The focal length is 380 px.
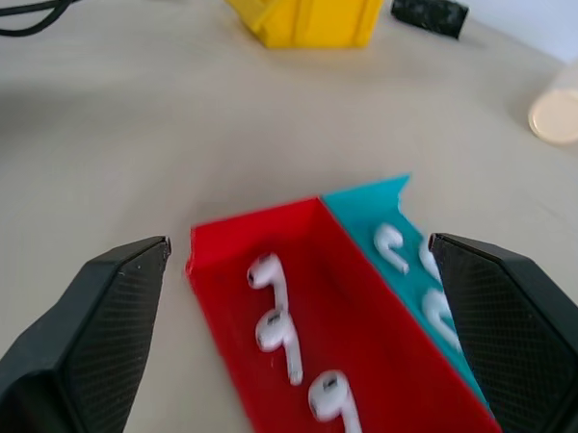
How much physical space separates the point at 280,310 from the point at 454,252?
120 millimetres

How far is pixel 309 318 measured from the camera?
0.674 ft

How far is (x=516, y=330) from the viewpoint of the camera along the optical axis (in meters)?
0.068

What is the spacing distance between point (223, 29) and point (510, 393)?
485mm

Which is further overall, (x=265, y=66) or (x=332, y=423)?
(x=265, y=66)

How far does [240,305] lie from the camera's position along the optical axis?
203mm

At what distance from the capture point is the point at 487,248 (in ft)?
0.272

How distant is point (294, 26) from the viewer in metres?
0.425

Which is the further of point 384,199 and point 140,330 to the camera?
point 384,199

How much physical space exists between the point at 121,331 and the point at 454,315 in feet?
0.246

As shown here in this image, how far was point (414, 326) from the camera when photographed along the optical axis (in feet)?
0.607

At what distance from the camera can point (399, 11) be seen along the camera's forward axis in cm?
61.0

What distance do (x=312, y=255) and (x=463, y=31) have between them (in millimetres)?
622

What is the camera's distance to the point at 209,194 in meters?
0.250

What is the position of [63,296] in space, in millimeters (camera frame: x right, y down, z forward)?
(-40, 14, 67)

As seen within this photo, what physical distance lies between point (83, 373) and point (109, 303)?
12 millimetres

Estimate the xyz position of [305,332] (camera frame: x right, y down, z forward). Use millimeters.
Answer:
(9, 61, 199)

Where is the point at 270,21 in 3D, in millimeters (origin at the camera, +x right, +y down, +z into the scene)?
(-20, -212, 409)

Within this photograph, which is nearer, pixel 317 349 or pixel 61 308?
pixel 61 308

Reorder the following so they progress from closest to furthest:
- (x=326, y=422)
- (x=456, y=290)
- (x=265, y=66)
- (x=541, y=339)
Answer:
(x=541, y=339) → (x=456, y=290) → (x=326, y=422) → (x=265, y=66)

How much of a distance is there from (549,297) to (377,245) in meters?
0.177

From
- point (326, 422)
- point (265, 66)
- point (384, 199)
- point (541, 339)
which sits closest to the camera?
point (541, 339)

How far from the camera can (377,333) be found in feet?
0.668
